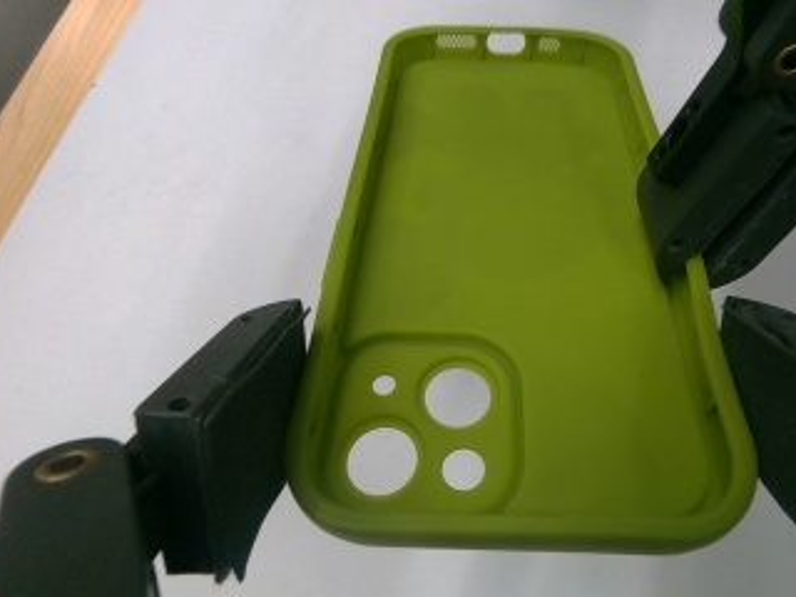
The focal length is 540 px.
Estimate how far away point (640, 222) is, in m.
0.114
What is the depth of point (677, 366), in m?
0.092
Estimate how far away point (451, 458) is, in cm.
8.6
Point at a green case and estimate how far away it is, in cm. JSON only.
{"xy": [496, 302], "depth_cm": 10.0}
